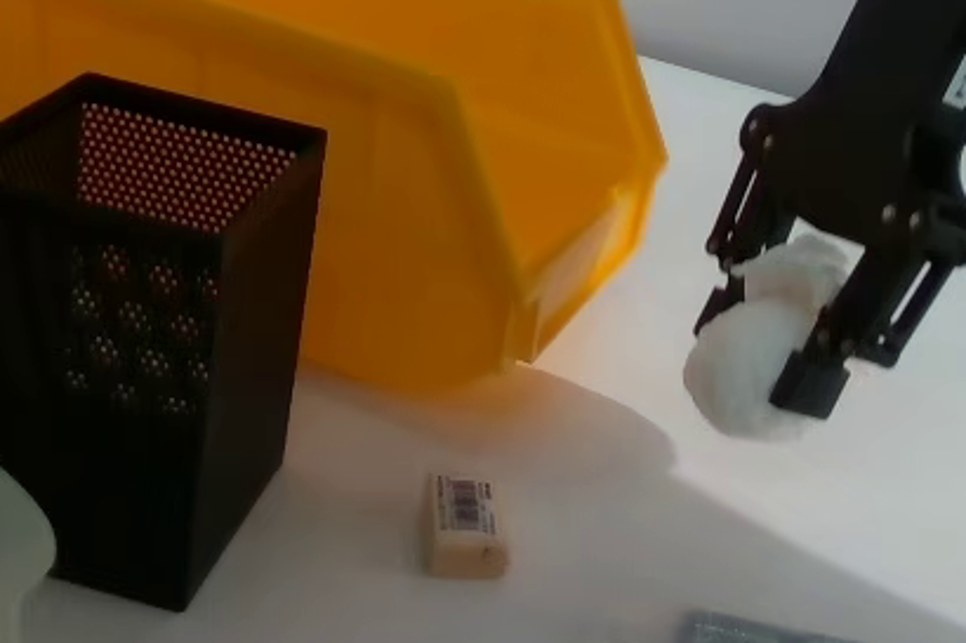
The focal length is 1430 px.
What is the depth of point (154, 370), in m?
0.346
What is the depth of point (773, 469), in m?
0.479
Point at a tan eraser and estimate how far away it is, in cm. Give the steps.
Location: (462, 524)
Edges: (466, 476), (466, 578)
Apparent size = 578 − 476 = 102 px
True size ≈ 3.0 cm
Depth = focal length × true size / apparent size = 1430 × 3.0 / 102 = 42.1 cm
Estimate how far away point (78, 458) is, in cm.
35.8
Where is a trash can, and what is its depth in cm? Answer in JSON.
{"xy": [126, 224], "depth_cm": 33.4}
